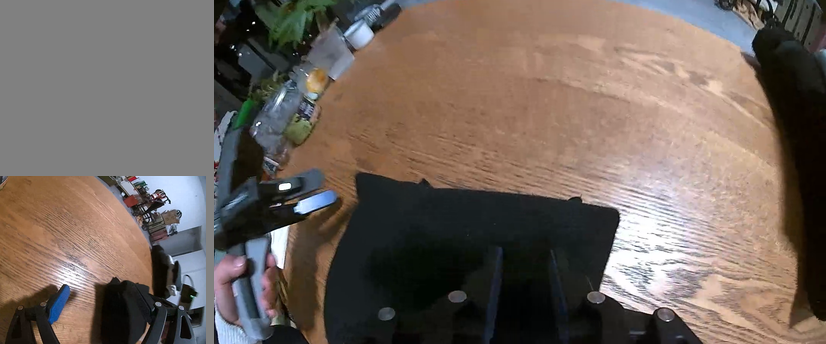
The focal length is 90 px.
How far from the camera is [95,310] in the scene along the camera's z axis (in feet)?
0.59

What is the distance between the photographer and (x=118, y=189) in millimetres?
1717

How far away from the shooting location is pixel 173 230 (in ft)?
6.64

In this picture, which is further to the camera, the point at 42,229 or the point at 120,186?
the point at 120,186

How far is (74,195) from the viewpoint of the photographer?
0.20 metres

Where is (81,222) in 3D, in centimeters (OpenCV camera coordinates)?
(-5.2, -9.1, 19.9)

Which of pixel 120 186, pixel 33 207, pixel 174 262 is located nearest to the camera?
pixel 33 207

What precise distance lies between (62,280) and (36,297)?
57mm

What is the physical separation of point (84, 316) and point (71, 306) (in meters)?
0.04

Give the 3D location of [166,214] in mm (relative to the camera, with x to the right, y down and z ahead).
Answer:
(1866, -1318, 1905)

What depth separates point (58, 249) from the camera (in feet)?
0.49

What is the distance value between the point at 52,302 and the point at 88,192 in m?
0.32

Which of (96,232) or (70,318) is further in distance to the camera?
(96,232)

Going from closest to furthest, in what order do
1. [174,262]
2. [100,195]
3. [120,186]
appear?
[100,195]
[174,262]
[120,186]

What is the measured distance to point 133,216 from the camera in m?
1.93

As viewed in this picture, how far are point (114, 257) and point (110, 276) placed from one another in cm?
6.0

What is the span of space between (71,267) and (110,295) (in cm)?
11.1

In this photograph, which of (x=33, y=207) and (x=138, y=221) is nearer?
(x=33, y=207)

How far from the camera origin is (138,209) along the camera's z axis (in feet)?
5.88

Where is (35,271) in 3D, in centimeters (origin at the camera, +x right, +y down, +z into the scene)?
(-10.7, 1.9, 11.2)

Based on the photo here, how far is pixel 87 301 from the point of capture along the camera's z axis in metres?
0.17

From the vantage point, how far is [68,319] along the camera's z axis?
13.3cm

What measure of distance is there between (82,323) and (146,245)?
58.9cm
